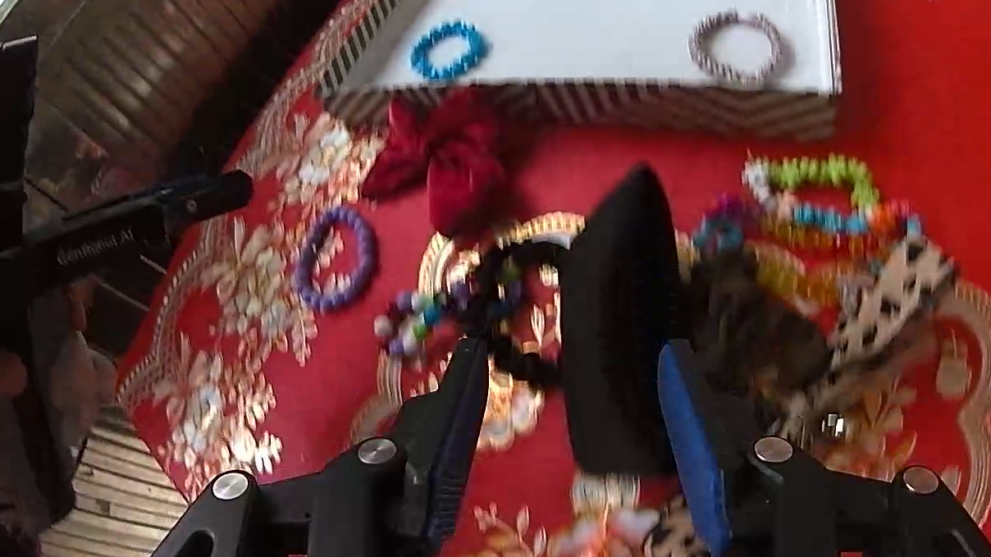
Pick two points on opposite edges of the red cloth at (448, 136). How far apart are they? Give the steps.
Real span ≈ 6.2 cm
Edge pixels: (428, 198), (466, 87)
Apparent span = √((466 − 428)² + (198 − 87)²) = 117 px
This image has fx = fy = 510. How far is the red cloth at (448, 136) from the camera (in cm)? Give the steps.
Distance from the camera = focal length × real span ÷ apparent span = 510 × 6.2 ÷ 117 = 27.0 cm
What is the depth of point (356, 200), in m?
0.30
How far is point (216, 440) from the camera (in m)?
0.24
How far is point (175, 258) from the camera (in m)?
0.36
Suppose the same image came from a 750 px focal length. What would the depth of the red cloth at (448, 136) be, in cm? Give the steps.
Distance from the camera = focal length × real span ÷ apparent span = 750 × 6.2 ÷ 117 = 39.7 cm
